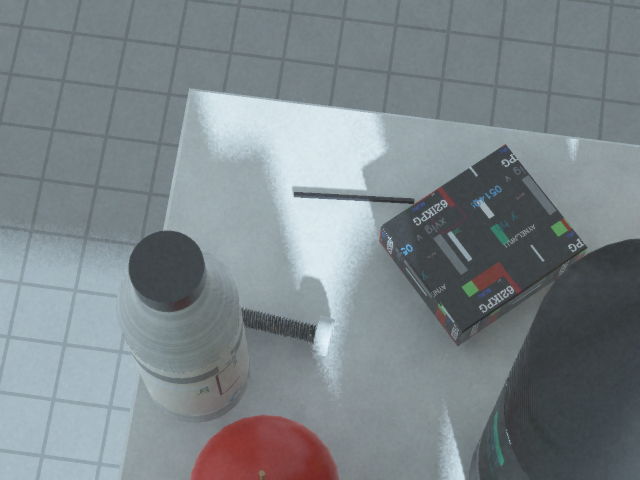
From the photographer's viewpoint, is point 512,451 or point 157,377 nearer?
point 512,451

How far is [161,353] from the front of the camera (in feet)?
2.12

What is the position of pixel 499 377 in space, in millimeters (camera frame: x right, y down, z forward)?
(88, 68, 765)

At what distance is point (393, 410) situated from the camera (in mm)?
760

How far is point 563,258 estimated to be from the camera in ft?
2.49

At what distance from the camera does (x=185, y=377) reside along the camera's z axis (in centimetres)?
67.5

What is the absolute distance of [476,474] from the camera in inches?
27.97

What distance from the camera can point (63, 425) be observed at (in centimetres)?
147.6

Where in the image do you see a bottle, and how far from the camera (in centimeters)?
[184,327], 63.5 centimeters

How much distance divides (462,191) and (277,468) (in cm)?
17.5

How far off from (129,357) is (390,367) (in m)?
0.76

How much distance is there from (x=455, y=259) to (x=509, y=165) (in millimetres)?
57

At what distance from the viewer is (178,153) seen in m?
0.81

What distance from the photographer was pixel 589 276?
52.0 cm

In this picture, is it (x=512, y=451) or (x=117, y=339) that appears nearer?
(x=512, y=451)

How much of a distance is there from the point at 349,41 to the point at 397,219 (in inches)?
34.06

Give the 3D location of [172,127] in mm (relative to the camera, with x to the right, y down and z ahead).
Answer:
(-149, -114, 1578)

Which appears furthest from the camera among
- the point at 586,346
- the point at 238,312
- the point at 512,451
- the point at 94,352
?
the point at 94,352
